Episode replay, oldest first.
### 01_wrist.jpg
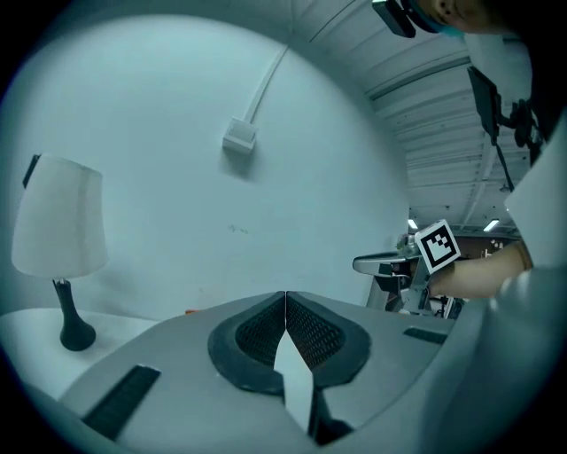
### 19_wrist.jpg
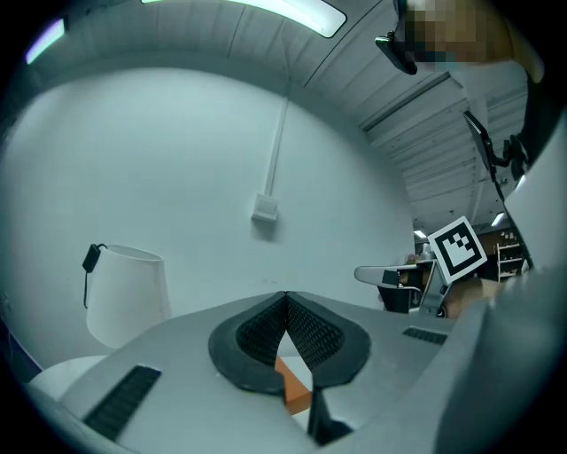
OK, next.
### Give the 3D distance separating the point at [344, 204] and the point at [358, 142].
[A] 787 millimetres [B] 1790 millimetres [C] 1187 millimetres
[A] 787 millimetres

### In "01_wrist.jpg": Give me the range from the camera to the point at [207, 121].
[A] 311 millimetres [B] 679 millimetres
[A] 311 millimetres

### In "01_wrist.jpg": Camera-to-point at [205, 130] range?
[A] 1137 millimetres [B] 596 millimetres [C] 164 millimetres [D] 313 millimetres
[D] 313 millimetres

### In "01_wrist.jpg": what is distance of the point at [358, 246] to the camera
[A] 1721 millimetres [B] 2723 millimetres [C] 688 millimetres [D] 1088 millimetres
[C] 688 millimetres

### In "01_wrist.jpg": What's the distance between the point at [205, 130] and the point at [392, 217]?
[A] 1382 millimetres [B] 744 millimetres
[A] 1382 millimetres

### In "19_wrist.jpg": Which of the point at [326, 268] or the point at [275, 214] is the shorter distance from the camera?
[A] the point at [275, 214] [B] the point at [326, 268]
[A] the point at [275, 214]

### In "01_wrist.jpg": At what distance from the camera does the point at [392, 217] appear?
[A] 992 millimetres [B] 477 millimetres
[A] 992 millimetres

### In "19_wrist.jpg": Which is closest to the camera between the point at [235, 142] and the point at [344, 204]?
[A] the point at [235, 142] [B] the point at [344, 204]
[A] the point at [235, 142]

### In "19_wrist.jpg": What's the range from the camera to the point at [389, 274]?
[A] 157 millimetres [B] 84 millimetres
[A] 157 millimetres

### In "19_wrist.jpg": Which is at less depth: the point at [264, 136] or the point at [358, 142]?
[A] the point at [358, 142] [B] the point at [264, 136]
[B] the point at [264, 136]

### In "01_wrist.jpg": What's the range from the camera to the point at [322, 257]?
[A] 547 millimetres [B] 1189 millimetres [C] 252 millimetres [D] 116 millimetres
[A] 547 millimetres

